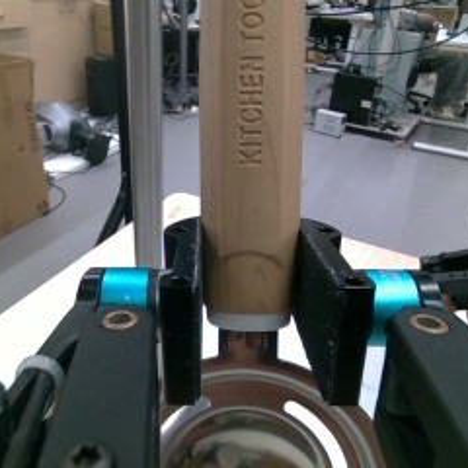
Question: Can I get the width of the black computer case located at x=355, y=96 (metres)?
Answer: 0.303m

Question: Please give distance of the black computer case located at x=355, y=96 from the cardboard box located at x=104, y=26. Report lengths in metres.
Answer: 1.932m

